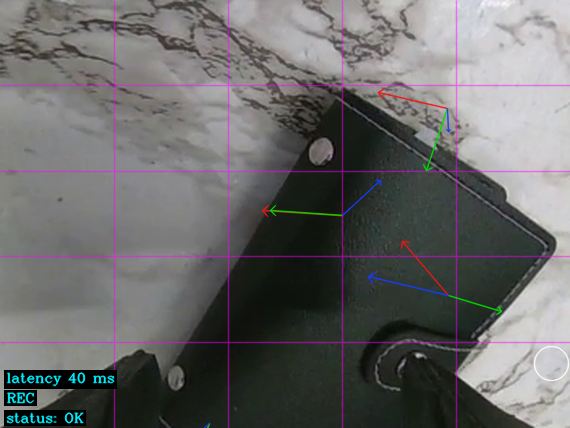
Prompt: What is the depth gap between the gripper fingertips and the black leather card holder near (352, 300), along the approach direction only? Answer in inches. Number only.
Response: 1.0

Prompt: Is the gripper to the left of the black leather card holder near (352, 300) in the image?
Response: yes

